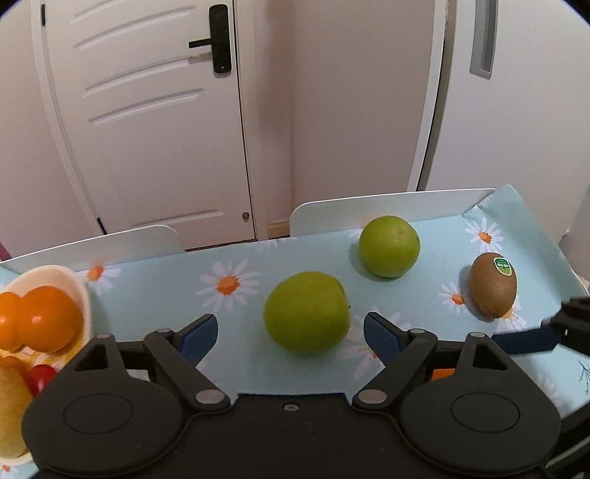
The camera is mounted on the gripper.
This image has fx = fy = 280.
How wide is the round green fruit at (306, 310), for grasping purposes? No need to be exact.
5 cm
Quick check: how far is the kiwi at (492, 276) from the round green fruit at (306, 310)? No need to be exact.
16 cm
